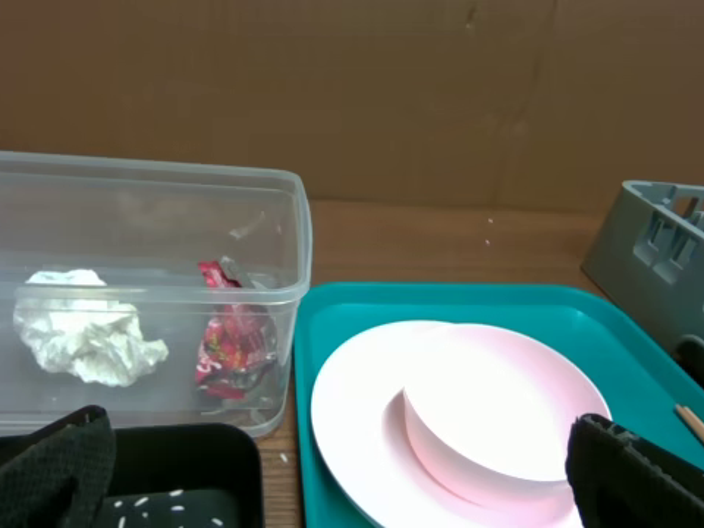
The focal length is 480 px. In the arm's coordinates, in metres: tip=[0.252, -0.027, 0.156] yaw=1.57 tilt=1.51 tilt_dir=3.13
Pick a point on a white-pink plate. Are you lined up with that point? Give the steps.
White-pink plate: at (398, 496)
Spot straight below the gripper: below the image
Error right in the image ~ 0.050 m
Error up in the image ~ 0.094 m
Image right, in the arm's axes = (cos(yaw), sin(yaw)) = (cos(1.57), sin(1.57)) = (0.001, 1.000)
Image up, in the arm's axes = (-sin(yaw), cos(yaw)) = (-1.000, 0.001)
Move = error right * image right + error up * image up = 0.050 * (0.001, 1.000) + 0.094 * (-1.000, 0.001) = (-0.094, 0.050) m
New position = tip + move = (0.252, -0.027) + (-0.094, 0.050) = (0.158, 0.023) m
Distance to move = sqrt((-0.094)**2 + 0.050**2) = 0.106 m
Lined up (within 0.02 m)? 0.106 >= 0.02, so no
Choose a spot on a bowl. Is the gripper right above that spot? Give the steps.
Bowl: at (499, 395)
Spot straight below the gripper: below the image
Error right in the image ~ 0.124 m
Error up in the image ~ 0.166 m
Image right, in the arm's axes = (cos(yaw), sin(yaw)) = (cos(1.57), sin(1.57)) = (0.001, 1.000)
Image up, in the arm's axes = (-sin(yaw), cos(yaw)) = (-1.000, 0.001)
Move = error right * image right + error up * image up = 0.124 * (0.001, 1.000) + 0.166 * (-1.000, 0.001) = (-0.166, 0.124) m
New position = tip + move = (0.252, -0.027) + (-0.166, 0.124) = (0.086, 0.097) m
Distance to move = sqrt((-0.166)**2 + 0.124**2) = 0.207 m
Lined up (within 0.02 m)? 0.207 >= 0.02, so no
